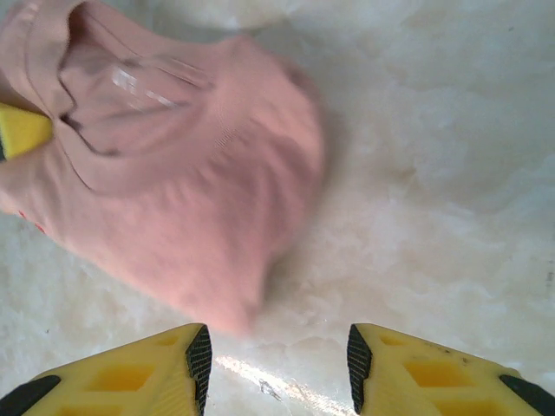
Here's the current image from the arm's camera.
Question: Tell me the distance from the viewpoint to pixel column 428, row 128. (Unit: cm)
Answer: 18.1

Question: Guess how far pixel column 137, row 356 is from the lens. (Unit: cm)
Answer: 7.2

Question: depth from camera for pixel column 225, row 30
(Unit: cm)
Answer: 24.4

Question: Give me the direct distance from pixel column 428, row 128 to pixel column 225, row 30. (Unit: cm)
Answer: 15.9

Question: From this vantage point, how far off is pixel column 208, row 75 (cm)?
Answer: 22.2

Question: If I'm looking through this camera, how far away is pixel column 9, row 248 (cm)?
Answer: 34.8

